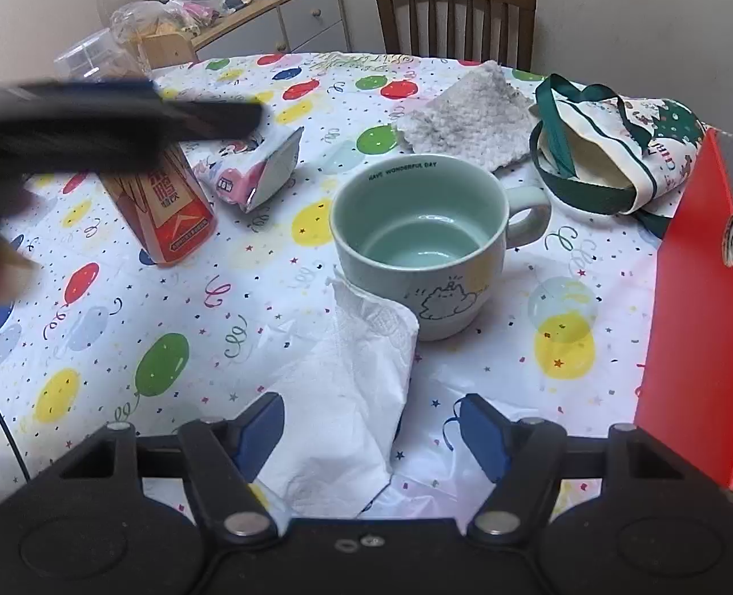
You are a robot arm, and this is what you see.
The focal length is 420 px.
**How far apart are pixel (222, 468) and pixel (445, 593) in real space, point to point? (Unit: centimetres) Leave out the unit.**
4.6

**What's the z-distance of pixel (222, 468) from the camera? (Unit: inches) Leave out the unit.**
2.8

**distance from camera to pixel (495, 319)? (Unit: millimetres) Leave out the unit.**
240

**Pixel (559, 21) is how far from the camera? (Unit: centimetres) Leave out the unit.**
84.1

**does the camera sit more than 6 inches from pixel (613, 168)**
Yes.

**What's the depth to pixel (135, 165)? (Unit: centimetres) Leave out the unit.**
11.0

